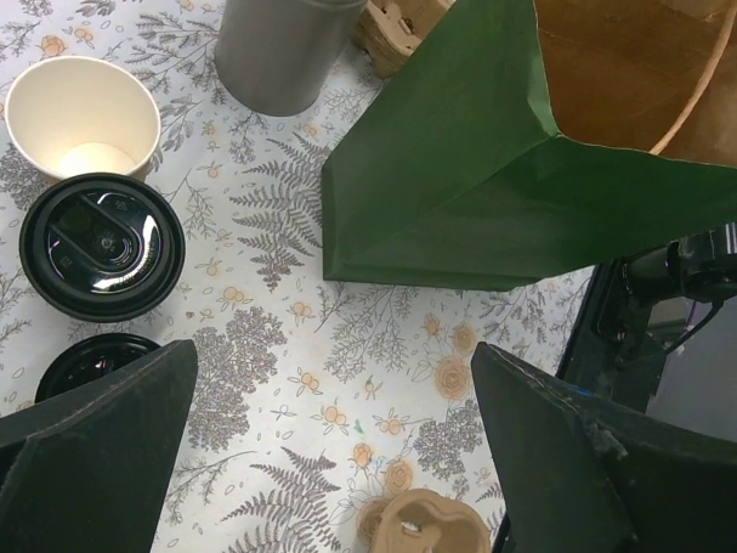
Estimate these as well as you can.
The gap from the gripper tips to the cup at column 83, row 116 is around 301 mm.
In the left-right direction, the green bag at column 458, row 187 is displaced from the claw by 63 mm to the right.
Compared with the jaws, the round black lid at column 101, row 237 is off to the left.
